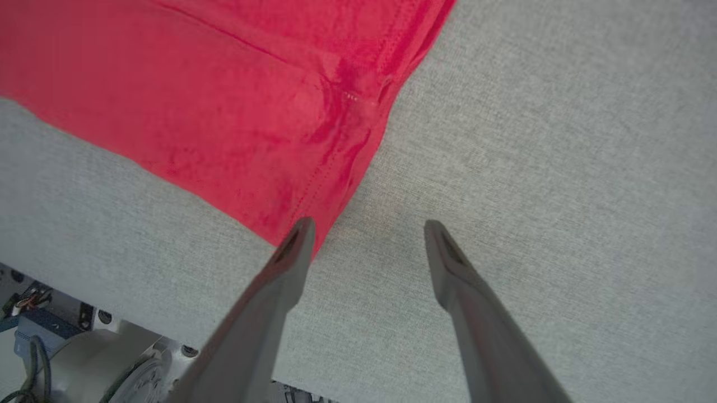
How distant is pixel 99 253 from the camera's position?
0.163 metres

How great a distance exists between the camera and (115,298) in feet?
0.574

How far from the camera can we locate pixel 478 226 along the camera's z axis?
142 mm

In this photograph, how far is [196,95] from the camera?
0.435 ft

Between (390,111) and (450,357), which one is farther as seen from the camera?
(450,357)

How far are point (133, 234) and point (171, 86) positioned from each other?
0.291 ft

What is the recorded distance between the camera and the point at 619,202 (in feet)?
0.452

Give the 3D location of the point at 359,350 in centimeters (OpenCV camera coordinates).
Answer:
(0.2, 9.2, 16.9)

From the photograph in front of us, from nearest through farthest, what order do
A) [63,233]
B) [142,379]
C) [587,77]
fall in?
[587,77]
[63,233]
[142,379]

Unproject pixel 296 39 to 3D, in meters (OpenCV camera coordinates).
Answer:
(-0.027, -0.073, 0.124)

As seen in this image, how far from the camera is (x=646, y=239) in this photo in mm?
142

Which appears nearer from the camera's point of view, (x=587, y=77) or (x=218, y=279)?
(x=587, y=77)

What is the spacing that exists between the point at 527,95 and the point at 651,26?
6.9 centimetres

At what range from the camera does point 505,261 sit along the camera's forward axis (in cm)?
14.6

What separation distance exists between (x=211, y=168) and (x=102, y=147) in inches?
2.39

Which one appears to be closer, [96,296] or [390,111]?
[390,111]

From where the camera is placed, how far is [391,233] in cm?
14.6

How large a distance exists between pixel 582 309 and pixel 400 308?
4.06 inches

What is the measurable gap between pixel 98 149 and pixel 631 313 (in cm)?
31.1

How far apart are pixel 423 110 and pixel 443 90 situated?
1.3cm

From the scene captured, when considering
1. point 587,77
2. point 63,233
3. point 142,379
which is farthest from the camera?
point 142,379

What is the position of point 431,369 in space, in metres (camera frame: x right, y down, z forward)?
(0.046, 0.106, 0.171)

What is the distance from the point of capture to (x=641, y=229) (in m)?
0.141
